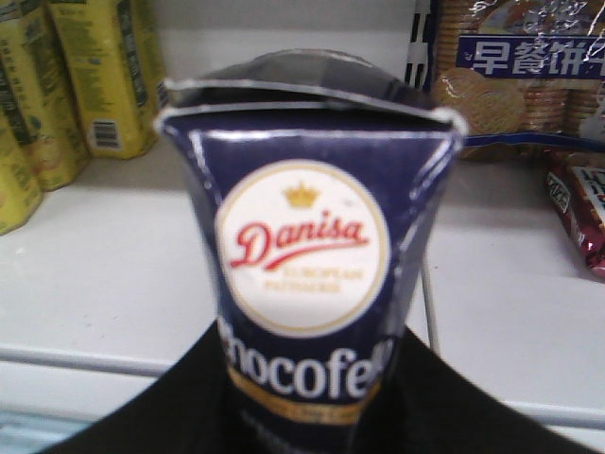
Q1. What is the distance between the camera and the carton near [307, 255]?
A1. 0.068 metres

Q2. From where this photo was taken, how far away is the spot at [111, 354]?
A2. 0.277 metres

Q3. From where this photo was taken, how far away is the spot at [518, 15]?
A3. 0.365 metres

Q4. Compute the depth of the spot at [377, 374] in camera coordinates.
A4. 0.073 metres

Q5. What's the as-the-crow-flies distance from the spot at [56, 348] to the carton near [307, 255]?
A5. 0.271 metres

